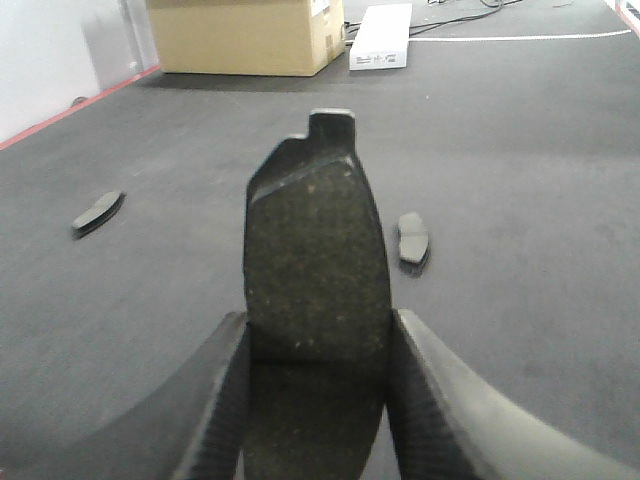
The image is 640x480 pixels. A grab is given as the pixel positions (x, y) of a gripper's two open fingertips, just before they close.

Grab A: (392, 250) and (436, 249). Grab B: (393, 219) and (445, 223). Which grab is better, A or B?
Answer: A

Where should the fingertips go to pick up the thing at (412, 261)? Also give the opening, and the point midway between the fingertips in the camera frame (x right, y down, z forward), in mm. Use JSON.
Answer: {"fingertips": [[391, 243], [436, 243]], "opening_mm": 54, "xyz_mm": [114, 24, 594]}

